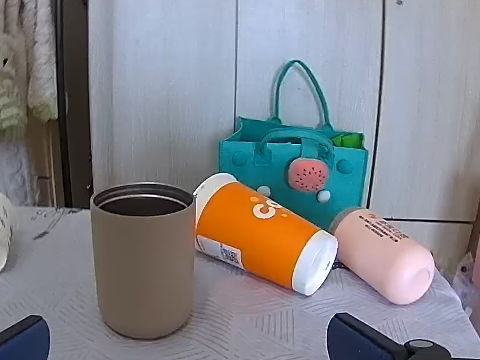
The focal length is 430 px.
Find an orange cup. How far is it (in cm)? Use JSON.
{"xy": [247, 231], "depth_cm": 39.0}
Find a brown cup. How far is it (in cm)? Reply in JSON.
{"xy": [141, 223], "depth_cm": 27.9}
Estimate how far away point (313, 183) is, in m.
0.809
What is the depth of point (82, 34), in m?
1.207
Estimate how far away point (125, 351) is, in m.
0.304
